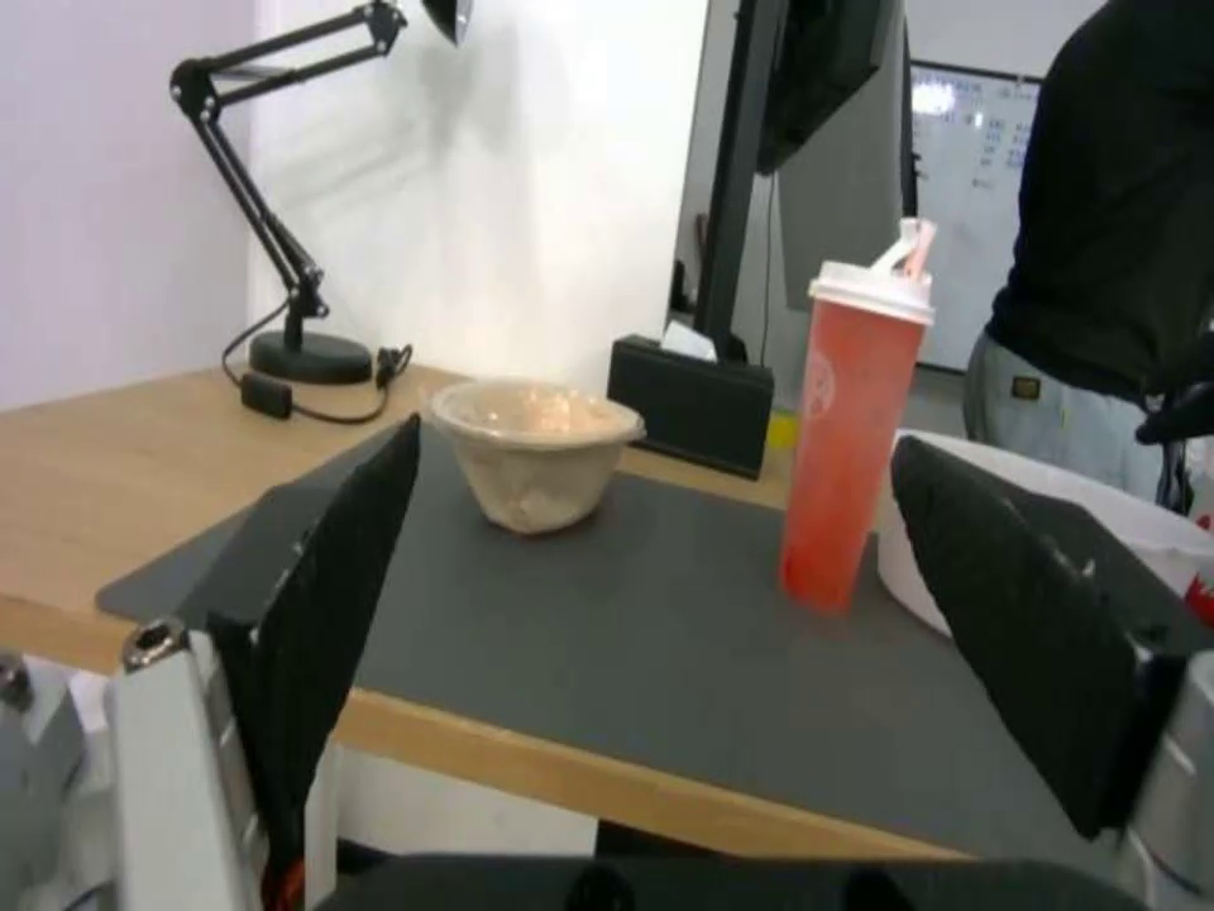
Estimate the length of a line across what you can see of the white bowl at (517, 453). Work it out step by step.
Physical size ≈ 13.5 cm
Edges: (444, 432), (608, 479)
Apparent size = sqrt((608 - 444)^2 + (479 - 432)^2) = 171 px
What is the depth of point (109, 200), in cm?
83.0
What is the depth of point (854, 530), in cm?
44.5
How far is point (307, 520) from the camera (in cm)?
9.3
